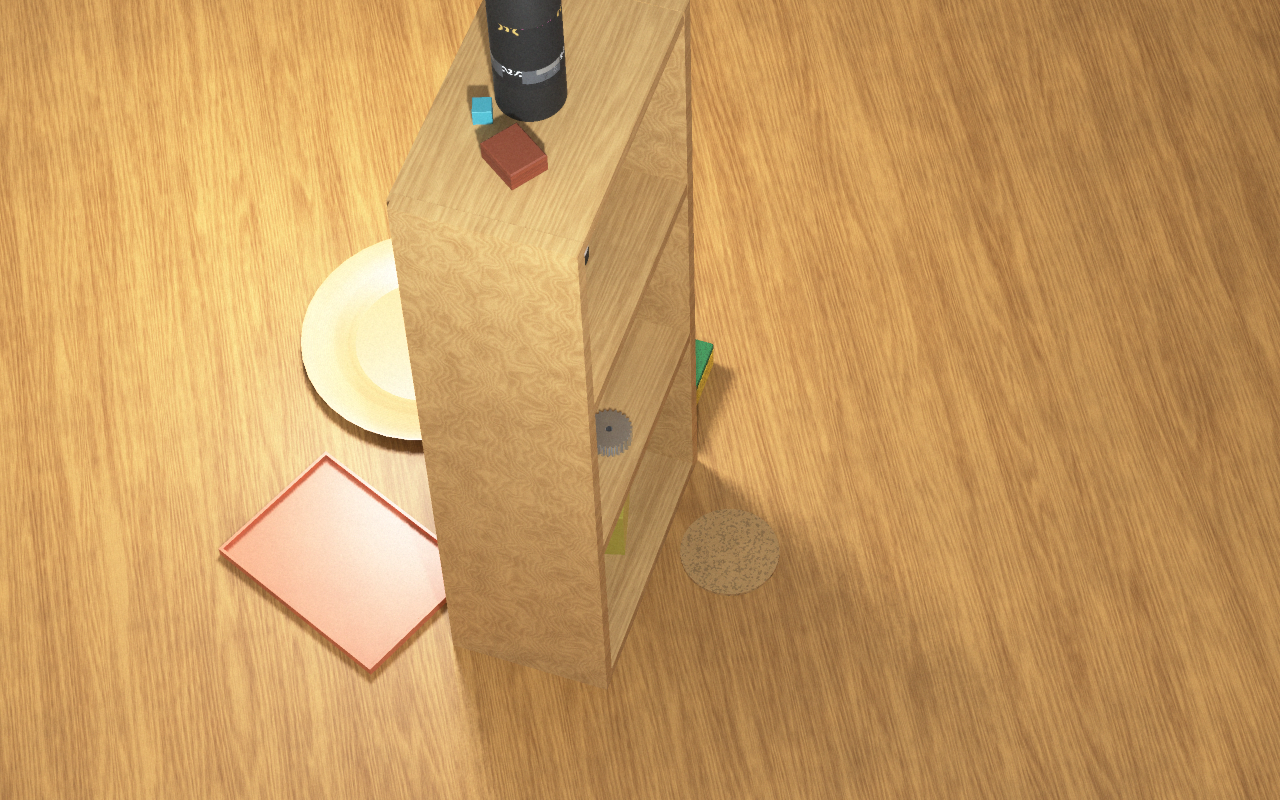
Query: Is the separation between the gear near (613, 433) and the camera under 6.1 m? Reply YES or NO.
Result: YES
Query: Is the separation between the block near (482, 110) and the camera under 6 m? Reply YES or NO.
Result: YES
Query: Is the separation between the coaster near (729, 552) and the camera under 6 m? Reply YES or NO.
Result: YES
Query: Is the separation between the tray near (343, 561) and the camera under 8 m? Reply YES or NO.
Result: YES
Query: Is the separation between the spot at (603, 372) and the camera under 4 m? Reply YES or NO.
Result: YES
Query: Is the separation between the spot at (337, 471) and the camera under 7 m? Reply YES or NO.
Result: YES
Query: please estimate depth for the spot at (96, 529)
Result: 3.16 m
